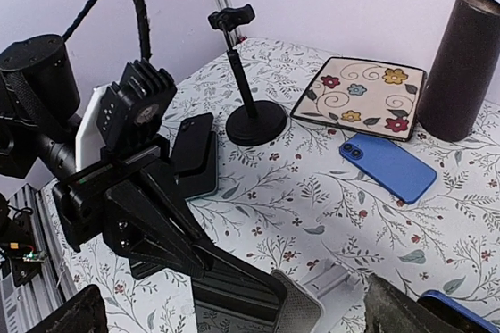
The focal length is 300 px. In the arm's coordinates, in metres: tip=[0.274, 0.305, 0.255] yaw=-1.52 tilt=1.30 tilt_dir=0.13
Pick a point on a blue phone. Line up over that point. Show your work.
Blue phone: pixel (402, 173)
Spot straight below the gripper: below the image
Gap right in the image ≈ 0.173 m
Gap up in the image ≈ 0.220 m
Image right, in the arm's axes = (cos(yaw), sin(yaw)) = (cos(-1.52), sin(-1.52)) = (0.051, -0.999)
Image up, in the arm's axes = (-sin(yaw), cos(yaw)) = (0.999, 0.051)
Move = gap right × image right + gap up × image up = 0.173 × (0.051, -0.999) + 0.220 × (0.999, 0.051) = (0.229, -0.162) m
Goal = tip + move = (0.274, 0.305) + (0.229, -0.162) = (0.503, 0.143) m
Distance to move = √(0.229² + (-0.162)²) = 0.281 m
Already lined up (within 0.02 m)? 0.281 ≥ 0.02, so no
